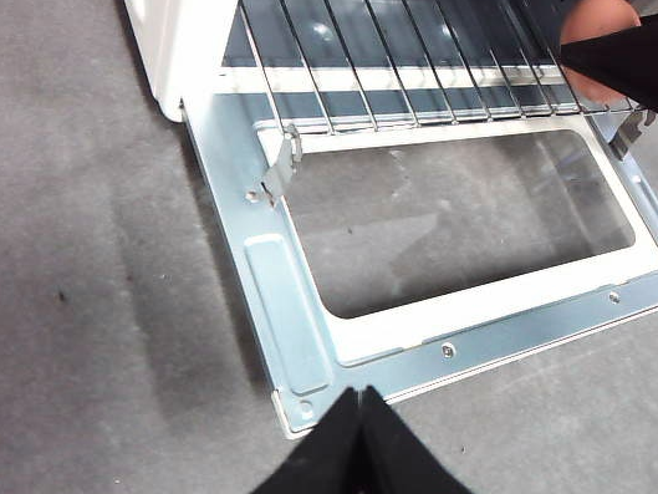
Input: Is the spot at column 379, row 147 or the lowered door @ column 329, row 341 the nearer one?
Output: the lowered door @ column 329, row 341
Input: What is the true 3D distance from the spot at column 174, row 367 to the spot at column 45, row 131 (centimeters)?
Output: 13.2 centimeters
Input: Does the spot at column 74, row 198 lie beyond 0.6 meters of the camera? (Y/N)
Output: N
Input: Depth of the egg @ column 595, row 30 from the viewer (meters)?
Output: 0.309 meters
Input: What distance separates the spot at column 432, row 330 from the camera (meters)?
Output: 0.263 meters
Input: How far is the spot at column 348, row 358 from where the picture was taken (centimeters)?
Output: 24.2 centimeters
